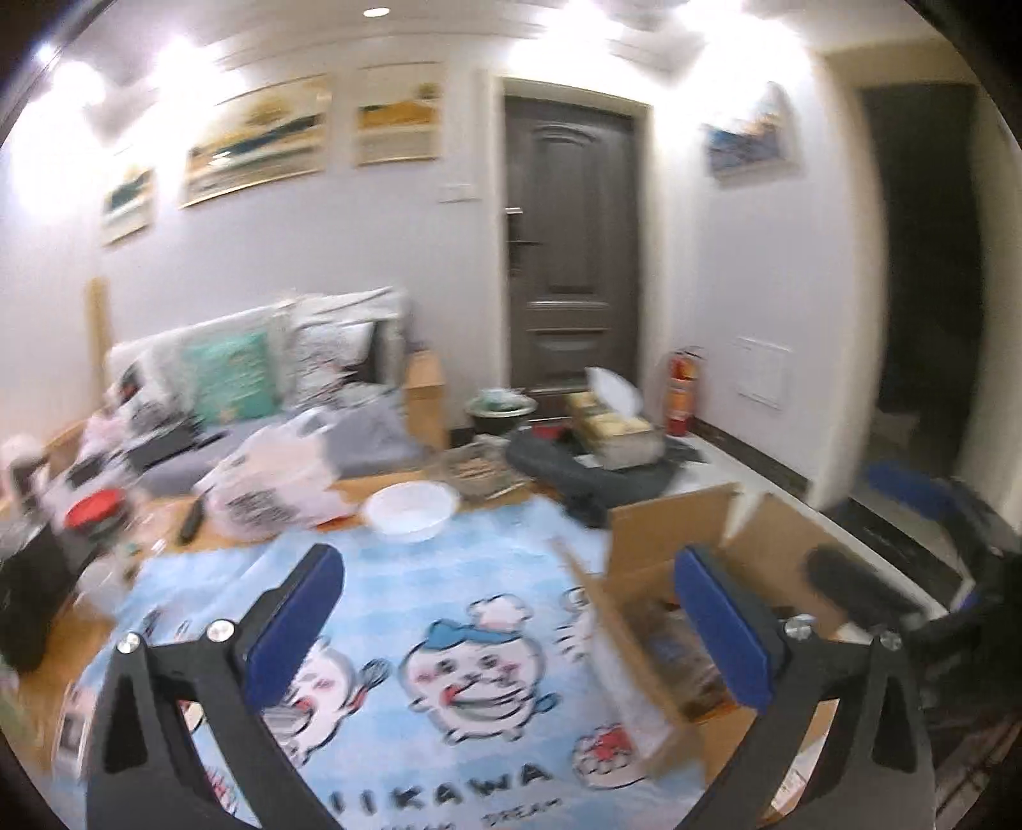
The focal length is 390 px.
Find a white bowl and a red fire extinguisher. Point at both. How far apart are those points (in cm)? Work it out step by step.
White bowl: pixel (412, 508), depth ≈ 59.5 cm
Red fire extinguisher: pixel (682, 396), depth ≈ 202.7 cm
Offset across the image ≈ 115.8 cm
Depth offset = 202.7 - 59.5 = 143.2 cm
Distance = √(offset across the image² + depth offset²) = √(115.8² + 143.2²) = 184.2 cm
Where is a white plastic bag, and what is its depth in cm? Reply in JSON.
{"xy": [275, 476], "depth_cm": 48.3}
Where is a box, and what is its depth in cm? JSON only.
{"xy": [665, 556], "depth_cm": 30.9}
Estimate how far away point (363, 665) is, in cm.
33.0
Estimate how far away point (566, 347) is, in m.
2.226
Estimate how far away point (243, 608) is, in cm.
37.3
